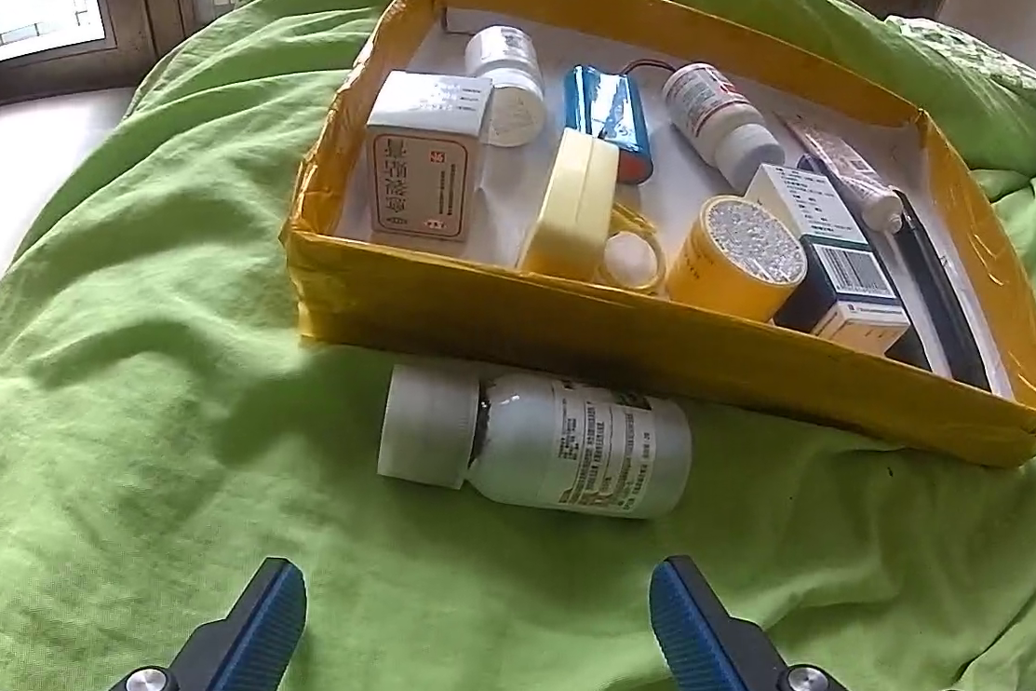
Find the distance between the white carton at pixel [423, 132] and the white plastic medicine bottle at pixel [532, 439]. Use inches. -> The distance is about 3.6 inches.
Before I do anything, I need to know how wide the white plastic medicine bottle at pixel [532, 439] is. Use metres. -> My estimate is 0.033 metres.
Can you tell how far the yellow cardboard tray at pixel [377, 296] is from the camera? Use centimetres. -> It's about 14.2 centimetres away.
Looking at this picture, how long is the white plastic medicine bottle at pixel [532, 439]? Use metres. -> Maybe 0.077 metres.
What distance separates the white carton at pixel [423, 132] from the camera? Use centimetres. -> It's about 14.9 centimetres away.
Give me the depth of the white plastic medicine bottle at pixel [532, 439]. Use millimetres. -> About 135 millimetres.
